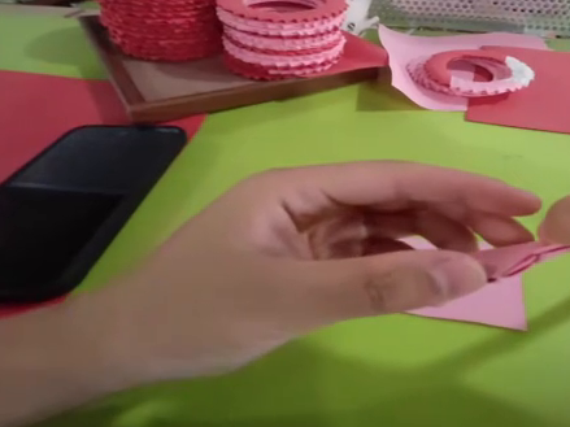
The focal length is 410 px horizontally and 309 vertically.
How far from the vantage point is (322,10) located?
325mm

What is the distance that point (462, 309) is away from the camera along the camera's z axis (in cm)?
19.5

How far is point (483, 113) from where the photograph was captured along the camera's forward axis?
0.32 metres

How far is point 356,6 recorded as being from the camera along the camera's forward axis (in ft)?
1.44

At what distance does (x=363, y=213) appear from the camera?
0.14m

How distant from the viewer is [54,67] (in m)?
0.44

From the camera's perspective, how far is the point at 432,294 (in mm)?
93

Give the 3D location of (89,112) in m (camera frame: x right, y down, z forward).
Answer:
(-0.154, -0.113, 0.383)

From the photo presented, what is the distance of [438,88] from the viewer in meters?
0.34

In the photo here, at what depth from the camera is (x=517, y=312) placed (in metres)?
0.19
